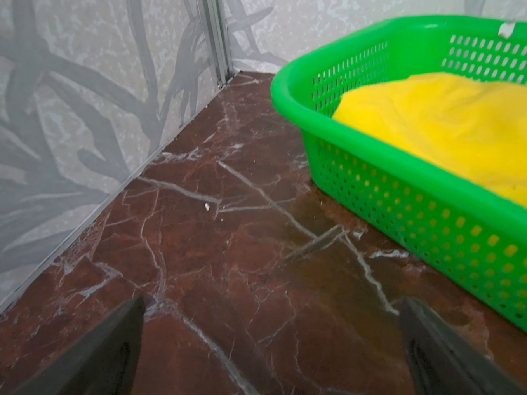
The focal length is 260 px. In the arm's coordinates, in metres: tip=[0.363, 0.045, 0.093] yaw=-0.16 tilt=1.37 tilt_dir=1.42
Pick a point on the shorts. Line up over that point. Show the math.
Shorts: at (502, 135)
Where the gripper would land: (278, 385)
Offset right in the picture ~ 0.145 m
Offset up in the picture ~ 0.091 m
Picture right, in the arm's axes = (cos(yaw), sin(yaw)) = (cos(-0.16), sin(-0.16)) = (0.987, -0.159)
Picture up, in the arm's axes = (-sin(yaw), cos(yaw)) = (0.159, 0.987)
Move = offset right * picture right + offset up * picture up = 0.145 * (0.987, -0.159) + 0.091 * (0.159, 0.987) = (0.158, 0.067) m
Goal = tip + move = (0.363, 0.045) + (0.158, 0.067) = (0.521, 0.112) m
Distance to move = sqrt(0.158**2 + 0.067**2) = 0.172 m
Lined up before moving (within 0.02 m)? 0.172 >= 0.02, so no
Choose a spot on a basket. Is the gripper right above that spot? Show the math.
Basket: at (463, 240)
Where the gripper would land: (278, 385)
Offset right in the picture ~ 0.109 m
Offset up in the picture ~ 0.047 m
Picture right, in the arm's axes = (cos(yaw), sin(yaw)) = (cos(-0.16), sin(-0.16)) = (0.987, -0.159)
Picture up, in the arm's axes = (-sin(yaw), cos(yaw)) = (0.159, 0.987)
Move = offset right * picture right + offset up * picture up = 0.109 * (0.987, -0.159) + 0.047 * (0.159, 0.987) = (0.115, 0.029) m
Goal = tip + move = (0.363, 0.045) + (0.115, 0.029) = (0.478, 0.074) m
Distance to move = sqrt(0.115**2 + 0.029**2) = 0.119 m
Lined up (within 0.02 m)? 0.119 >= 0.02, so no
